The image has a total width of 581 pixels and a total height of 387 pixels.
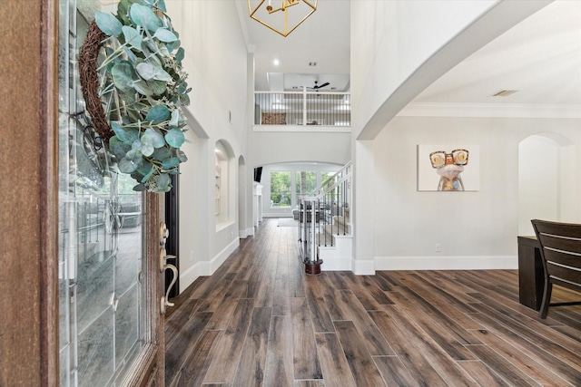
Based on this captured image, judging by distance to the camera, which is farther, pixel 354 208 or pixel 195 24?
pixel 354 208

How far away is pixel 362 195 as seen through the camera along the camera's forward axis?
13.1 ft

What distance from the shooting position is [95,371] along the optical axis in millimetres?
775

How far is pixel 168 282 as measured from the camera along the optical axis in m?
3.13

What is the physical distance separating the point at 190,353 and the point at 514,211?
196 inches

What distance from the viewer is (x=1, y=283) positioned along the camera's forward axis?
395 millimetres

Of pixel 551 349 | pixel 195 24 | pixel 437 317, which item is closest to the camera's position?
pixel 551 349

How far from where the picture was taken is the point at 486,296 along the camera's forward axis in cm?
317

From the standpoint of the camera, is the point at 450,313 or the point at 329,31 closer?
the point at 450,313

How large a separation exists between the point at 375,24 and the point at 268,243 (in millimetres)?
5036

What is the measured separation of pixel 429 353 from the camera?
2.04 m

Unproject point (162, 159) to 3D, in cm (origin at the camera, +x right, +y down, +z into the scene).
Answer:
(-36, -9, 75)

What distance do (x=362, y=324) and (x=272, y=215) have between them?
11.9 metres

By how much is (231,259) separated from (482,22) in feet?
15.0

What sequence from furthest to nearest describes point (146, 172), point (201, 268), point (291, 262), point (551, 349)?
point (291, 262) → point (201, 268) → point (551, 349) → point (146, 172)

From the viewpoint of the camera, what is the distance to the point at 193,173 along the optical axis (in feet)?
12.2

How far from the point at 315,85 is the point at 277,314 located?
8822mm

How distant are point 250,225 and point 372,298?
5103 mm

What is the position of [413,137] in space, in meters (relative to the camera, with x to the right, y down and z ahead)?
(1.99, -0.91, 4.31)

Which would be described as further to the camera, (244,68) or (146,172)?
(244,68)

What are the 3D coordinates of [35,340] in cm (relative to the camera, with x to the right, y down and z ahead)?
(-44, 26, 47)

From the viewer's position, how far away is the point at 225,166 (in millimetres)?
5695

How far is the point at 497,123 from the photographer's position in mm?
4305
